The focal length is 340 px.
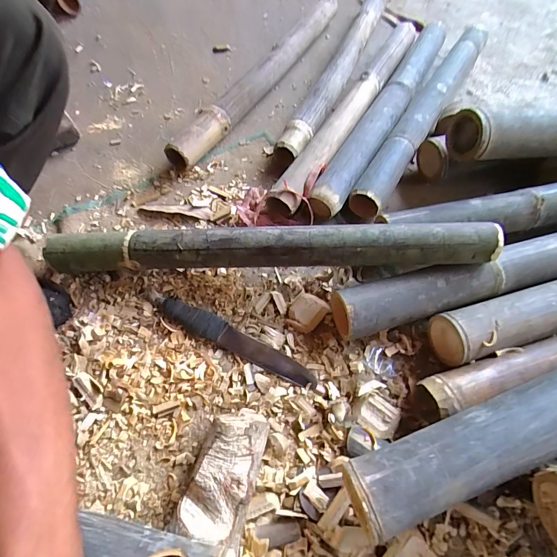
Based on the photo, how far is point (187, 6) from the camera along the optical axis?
38.06 inches

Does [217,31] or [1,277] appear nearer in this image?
[1,277]

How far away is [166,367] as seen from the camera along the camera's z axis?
19.10 inches

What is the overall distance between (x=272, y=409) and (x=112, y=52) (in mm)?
903

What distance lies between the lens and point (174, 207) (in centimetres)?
60.6

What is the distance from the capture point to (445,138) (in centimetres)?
60.9

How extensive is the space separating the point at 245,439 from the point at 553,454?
335 mm

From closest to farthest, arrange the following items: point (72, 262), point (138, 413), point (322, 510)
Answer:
point (322, 510), point (138, 413), point (72, 262)

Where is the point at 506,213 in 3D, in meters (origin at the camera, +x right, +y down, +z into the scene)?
(0.366, -0.105, 0.542)

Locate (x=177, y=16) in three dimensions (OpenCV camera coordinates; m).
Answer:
(-0.283, -0.737, 0.947)

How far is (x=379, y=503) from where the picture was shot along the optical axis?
32.7cm

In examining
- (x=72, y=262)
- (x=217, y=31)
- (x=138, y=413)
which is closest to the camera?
(x=138, y=413)

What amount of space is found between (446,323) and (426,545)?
26.7 centimetres

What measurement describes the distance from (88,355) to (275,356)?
0.885ft

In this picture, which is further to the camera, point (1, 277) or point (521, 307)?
point (521, 307)

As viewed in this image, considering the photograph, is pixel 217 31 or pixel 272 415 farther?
pixel 217 31

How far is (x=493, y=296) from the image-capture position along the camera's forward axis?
50.4cm

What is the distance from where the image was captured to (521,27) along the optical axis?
93.7cm

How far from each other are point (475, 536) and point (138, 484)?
1.345 feet

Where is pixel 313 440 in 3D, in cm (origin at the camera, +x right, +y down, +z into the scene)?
(4.7, 21.9, 45.6)

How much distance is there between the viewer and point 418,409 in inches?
18.23

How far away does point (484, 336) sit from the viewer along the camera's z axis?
0.45 meters

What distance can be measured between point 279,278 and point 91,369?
31.0 cm
